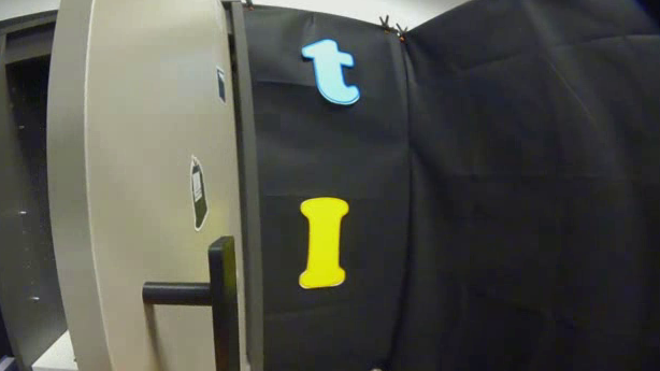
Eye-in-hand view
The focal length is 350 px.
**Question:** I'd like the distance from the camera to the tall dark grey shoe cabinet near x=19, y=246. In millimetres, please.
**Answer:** 361 mm

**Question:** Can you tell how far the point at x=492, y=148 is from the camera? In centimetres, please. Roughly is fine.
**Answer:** 87 cm

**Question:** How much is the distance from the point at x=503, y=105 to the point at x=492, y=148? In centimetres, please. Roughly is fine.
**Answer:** 13 cm

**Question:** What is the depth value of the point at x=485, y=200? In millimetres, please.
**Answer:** 891 mm

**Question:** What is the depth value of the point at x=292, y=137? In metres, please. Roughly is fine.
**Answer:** 0.97 m

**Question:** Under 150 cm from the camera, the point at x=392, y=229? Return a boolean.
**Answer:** true

